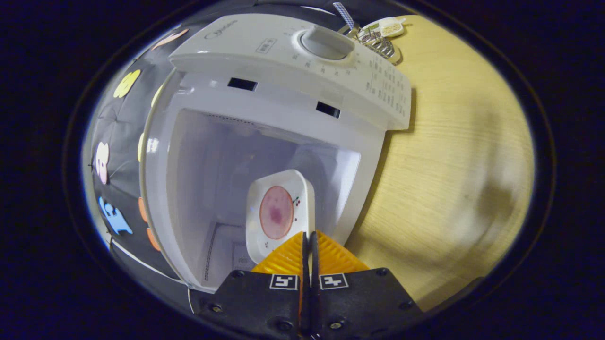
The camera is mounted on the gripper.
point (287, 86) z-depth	102 mm.
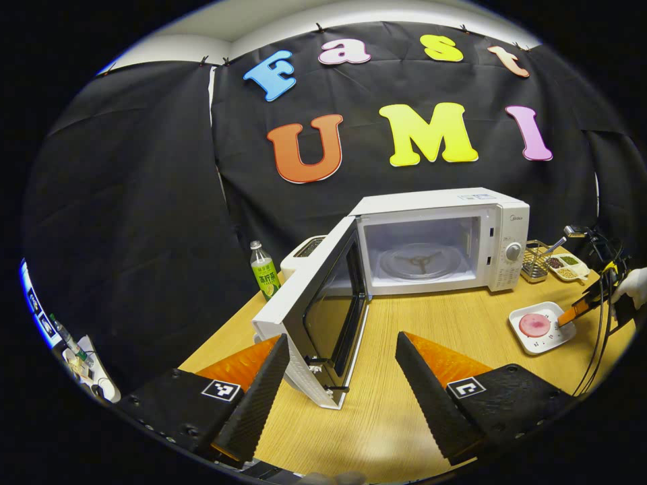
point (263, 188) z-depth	804 mm.
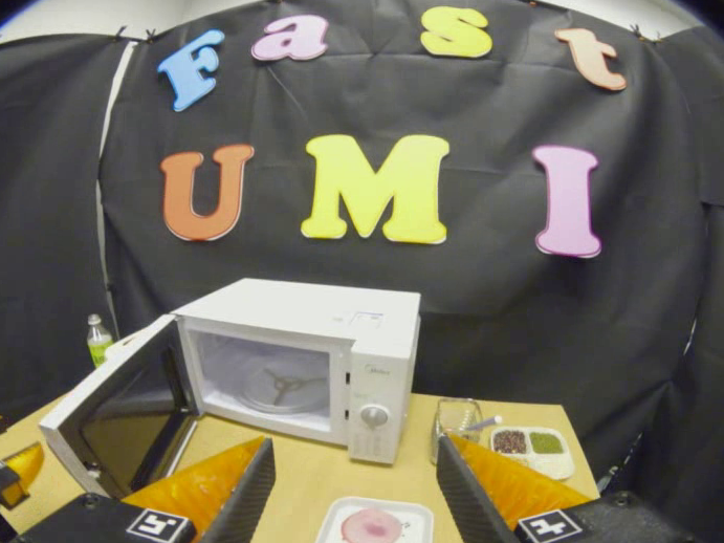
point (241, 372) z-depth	641 mm.
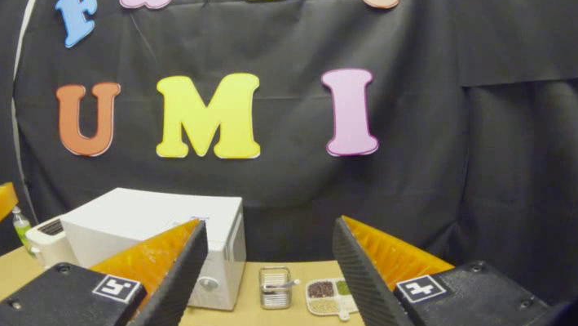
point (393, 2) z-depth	721 mm.
